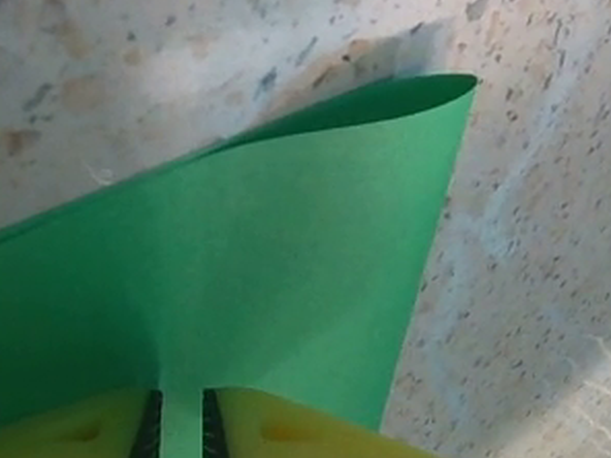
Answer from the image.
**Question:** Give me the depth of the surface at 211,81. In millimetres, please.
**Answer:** 73 millimetres

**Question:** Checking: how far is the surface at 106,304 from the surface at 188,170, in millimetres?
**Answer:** 15 millimetres

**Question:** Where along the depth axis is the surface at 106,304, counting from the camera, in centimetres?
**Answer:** 7.7 centimetres

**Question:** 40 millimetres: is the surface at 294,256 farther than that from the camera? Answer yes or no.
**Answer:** yes

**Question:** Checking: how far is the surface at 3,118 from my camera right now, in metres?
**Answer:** 0.058 metres

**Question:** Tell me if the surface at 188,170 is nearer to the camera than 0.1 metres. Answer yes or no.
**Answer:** yes

